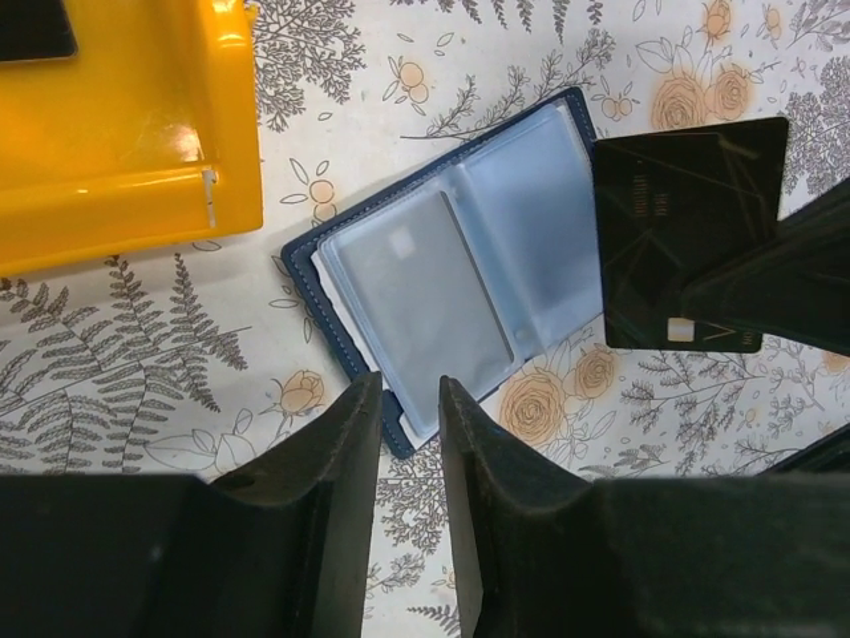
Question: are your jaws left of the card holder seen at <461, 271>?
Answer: yes

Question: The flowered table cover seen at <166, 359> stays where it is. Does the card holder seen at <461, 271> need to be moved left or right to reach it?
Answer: left

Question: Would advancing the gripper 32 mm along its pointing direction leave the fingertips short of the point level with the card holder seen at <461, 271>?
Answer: yes

